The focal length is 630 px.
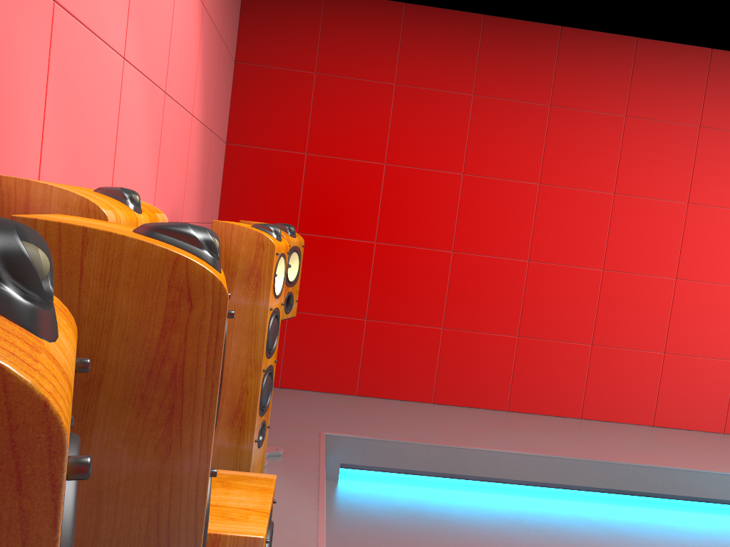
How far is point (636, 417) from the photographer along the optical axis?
422cm

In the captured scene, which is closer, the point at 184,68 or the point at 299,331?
the point at 184,68

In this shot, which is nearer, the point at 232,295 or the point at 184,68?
the point at 232,295

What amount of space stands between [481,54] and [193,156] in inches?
78.3

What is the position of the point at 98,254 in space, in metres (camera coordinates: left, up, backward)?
(0.29, 0.02, -0.68)

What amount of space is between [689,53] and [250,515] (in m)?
4.00

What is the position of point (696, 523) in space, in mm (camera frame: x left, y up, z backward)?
(-1742, -1318, -3326)

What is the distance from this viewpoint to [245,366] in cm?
217

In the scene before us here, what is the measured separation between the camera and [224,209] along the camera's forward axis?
395 centimetres

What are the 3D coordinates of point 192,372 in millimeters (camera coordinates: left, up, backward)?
(195, -112, -714)

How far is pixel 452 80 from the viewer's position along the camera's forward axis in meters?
3.97

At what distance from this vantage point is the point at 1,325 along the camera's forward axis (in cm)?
26

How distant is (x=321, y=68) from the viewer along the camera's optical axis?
3918 mm

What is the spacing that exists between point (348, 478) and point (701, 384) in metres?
2.52

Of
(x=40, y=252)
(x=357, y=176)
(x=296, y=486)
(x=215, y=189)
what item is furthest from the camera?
(x=357, y=176)

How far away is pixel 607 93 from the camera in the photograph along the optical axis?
4.04 metres

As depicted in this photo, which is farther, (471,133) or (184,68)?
(471,133)

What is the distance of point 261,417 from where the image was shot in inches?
88.1

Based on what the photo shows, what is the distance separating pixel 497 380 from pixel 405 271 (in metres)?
0.95

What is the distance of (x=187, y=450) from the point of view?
720 mm

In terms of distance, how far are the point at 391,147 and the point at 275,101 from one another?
0.77m

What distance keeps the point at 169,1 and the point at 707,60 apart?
3.42 metres

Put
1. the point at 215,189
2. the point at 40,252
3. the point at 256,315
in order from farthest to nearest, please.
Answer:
the point at 215,189
the point at 256,315
the point at 40,252
